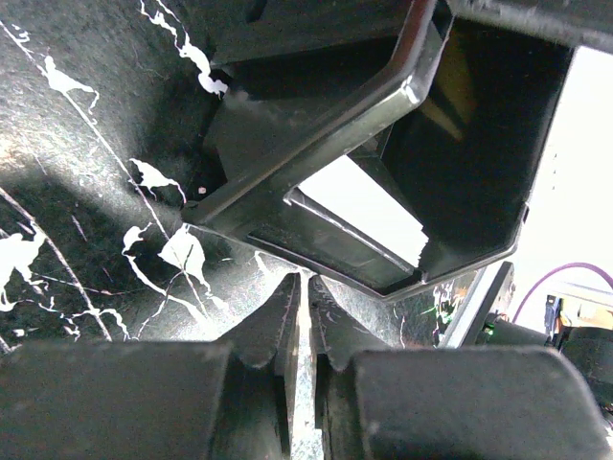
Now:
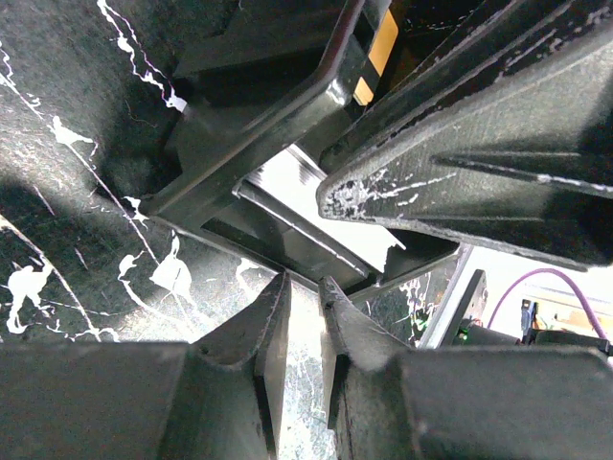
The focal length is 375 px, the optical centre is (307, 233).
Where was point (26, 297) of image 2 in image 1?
[14, 270]
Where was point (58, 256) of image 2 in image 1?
[53, 224]
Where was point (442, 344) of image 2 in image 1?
[464, 339]
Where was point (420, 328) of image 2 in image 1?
[444, 321]
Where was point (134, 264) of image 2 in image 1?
[140, 237]
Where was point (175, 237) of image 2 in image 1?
hidden
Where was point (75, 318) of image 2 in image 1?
[72, 296]
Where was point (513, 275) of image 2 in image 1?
[542, 270]
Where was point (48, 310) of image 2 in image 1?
[40, 285]
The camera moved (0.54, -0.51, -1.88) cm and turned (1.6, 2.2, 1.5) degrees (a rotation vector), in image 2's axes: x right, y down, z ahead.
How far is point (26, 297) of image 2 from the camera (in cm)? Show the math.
In image 1: (14, 270)
Lens distortion: small
Corrected for the turn = (14, 270) rotated by (-1.6, -2.2, -1.5) degrees = (-10, 290)
Shift in x = -10 - 26 = -36 px
Pixels from centre = -10 - 307 = -317 px
Depth = (focal length * move right - pixels from centre * move ahead) / shift = (375 * 0.54 - (-317) * (-1.88)) / (-36) = (202.5 - 595.96) / (-36) = -393.46 / (-36) = 10.9 cm
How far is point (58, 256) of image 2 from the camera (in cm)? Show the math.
In image 1: (53, 224)
Lens distortion: small
Corrected for the turn = (53, 224) rotated by (-1.6, -2.2, -1.5) degrees = (31, 241)
Shift in x = 31 - 58 = -27 px
Pixels from centre = 31 - 307 = -276 px
Depth = (focal length * move right - pixels from centre * move ahead) / shift = (375 * 0.54 - (-276) * (-1.88)) / (-27) = (202.5 - 518.88) / (-27) = -316.38 / (-27) = 11.7 cm
